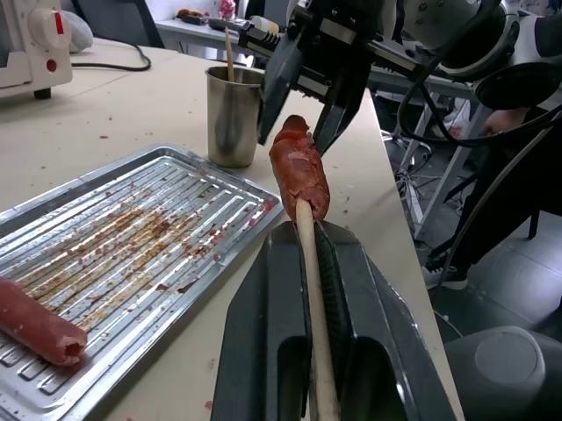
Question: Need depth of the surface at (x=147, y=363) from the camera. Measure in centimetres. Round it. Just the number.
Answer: 16

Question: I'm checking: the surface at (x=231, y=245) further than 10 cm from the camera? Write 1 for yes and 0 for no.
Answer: 1

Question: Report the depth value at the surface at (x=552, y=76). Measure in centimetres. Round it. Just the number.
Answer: 29

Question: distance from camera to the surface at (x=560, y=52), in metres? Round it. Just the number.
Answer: 0.28

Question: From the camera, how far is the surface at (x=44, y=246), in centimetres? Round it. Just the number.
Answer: 21

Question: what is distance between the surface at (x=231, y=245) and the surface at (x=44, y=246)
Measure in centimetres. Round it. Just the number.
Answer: 11

